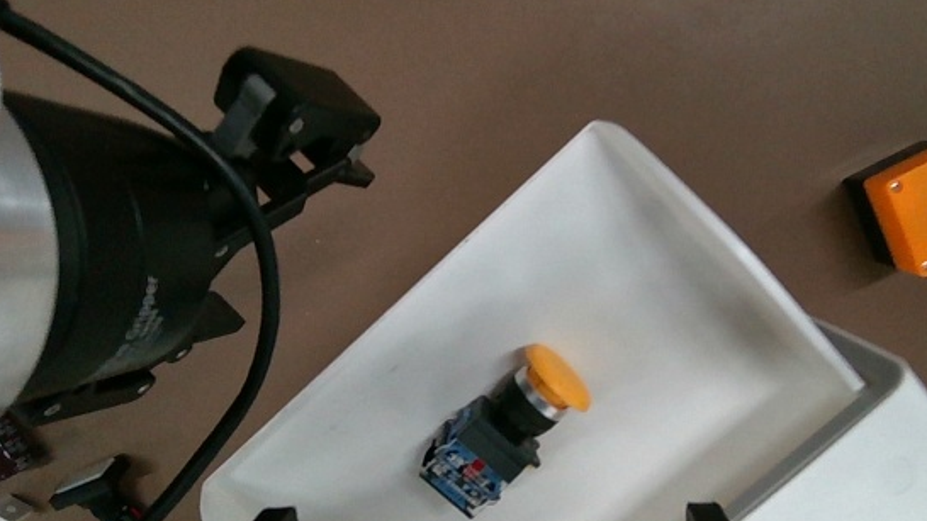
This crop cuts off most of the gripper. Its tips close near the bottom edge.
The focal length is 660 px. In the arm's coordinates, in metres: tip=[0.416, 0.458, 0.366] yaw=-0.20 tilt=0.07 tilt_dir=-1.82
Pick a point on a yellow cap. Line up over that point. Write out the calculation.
Yellow cap: at (554, 377)
Spot straight below the gripper: (511, 348)
Error right in the picture ≈ 0.019 m
Error up in the picture ≈ -0.005 m
Picture right, in the arm's axes = (cos(yaw), sin(yaw)) = (cos(-0.20), sin(-0.20)) = (0.980, -0.199)
Picture up, in the arm's axes = (-sin(yaw), cos(yaw)) = (0.199, 0.980)
Move = error right × picture right + error up × picture up = 0.019 × (0.980, -0.199) + (-0.005) × (0.199, 0.980) = (0.018, -0.009) m
Goal = tip + move = (0.416, 0.458) + (0.018, -0.009) = (0.434, 0.449) m
Distance to move = √(0.018² + (-0.009)²) = 0.02012 m
Already lined up (within 0.02 m)? 0.02012 ≥ 0.02, so no
